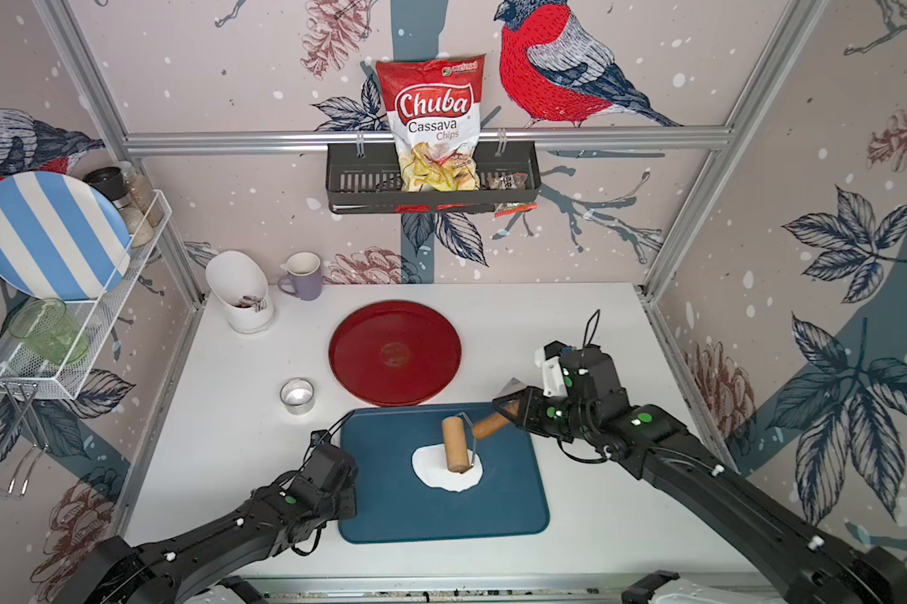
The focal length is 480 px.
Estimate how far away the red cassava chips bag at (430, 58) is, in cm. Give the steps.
Edge pixels: (375, 62), (484, 53)
Real span ≈ 18.5 cm
Span in the image = √((484 − 375)² + (62 − 53)²) = 109 px
Depth = focal length × real span ÷ span in the image = 480 × 18.5 ÷ 109 = 81.5 cm
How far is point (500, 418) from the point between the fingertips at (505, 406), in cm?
3.3
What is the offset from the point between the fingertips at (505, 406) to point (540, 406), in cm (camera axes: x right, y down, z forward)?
3.2, -1.5, -9.9
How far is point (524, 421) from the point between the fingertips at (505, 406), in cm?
11.3
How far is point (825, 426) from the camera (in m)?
0.776
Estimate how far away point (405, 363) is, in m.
1.105
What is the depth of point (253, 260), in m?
1.101
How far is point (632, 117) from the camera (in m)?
0.955
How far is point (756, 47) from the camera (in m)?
0.842
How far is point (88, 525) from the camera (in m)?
0.859
